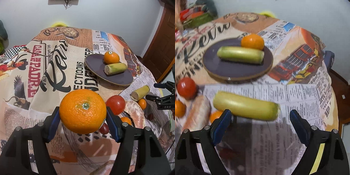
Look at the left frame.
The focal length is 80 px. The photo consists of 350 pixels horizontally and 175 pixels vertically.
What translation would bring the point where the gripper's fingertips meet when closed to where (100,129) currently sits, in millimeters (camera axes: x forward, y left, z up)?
(24, -34, -54)

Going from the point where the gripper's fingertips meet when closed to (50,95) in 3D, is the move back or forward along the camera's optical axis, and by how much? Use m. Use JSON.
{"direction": "forward", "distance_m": 0.055}

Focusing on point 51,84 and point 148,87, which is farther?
point 148,87

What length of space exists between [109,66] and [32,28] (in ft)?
4.200

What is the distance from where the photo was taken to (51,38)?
0.332 meters

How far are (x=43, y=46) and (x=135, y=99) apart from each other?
1.355 feet

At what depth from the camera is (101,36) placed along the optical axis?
48.1cm

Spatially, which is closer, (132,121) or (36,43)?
(132,121)

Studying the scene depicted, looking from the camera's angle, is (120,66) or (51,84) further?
(120,66)

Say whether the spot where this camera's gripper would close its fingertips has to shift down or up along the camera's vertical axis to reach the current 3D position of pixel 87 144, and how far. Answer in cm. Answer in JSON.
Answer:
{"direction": "down", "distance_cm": 7.9}

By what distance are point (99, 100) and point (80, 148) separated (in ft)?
0.359

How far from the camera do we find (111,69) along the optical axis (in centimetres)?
24.9

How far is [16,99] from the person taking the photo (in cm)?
15.1

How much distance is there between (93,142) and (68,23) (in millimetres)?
1333

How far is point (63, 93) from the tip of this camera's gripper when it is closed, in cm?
9.0

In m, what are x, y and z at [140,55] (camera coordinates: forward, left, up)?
(1.860, -1.519, 0.896)

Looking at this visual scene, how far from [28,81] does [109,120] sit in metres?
0.217

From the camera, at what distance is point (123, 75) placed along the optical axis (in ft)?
0.967

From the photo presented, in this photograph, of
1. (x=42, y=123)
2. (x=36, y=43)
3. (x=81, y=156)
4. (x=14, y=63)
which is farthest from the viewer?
(x=36, y=43)

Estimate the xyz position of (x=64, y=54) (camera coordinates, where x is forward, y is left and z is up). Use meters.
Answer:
(0.295, 0.087, 0.128)

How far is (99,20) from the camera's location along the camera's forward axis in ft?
3.226

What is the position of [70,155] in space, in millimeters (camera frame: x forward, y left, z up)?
(113, 29, -126)

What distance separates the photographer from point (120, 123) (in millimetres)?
77

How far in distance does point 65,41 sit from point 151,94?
44.2cm

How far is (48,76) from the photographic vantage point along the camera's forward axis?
20.0cm

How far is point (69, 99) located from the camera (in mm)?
96

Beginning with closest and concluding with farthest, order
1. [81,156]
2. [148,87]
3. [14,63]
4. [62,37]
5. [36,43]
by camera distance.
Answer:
[81,156], [14,63], [148,87], [36,43], [62,37]
